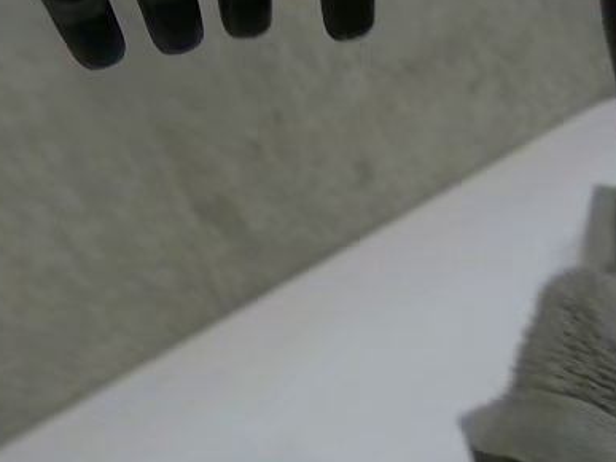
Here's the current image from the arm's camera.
Query: Identify whichever of the spot at 171,360 and the spot at 392,416 lies farther from the camera.
Result: The spot at 171,360 is further away.
Query: Distance of the spot at 24,35 from the lens?
Result: Close to 22.8 inches.
Query: How far off is the spot at 24,35 from the spot at 452,121?
Result: Straight line: 19.3 inches.
Query: Estimate the camera's range to the spot at 201,91.
Result: Around 25.6 inches.
Query: The spot at 261,105 — depth?
Result: Estimated at 26.8 inches.
Query: Which is closest to the camera between the spot at 430,309 and the spot at 452,121?
Result: Should be the spot at 430,309.
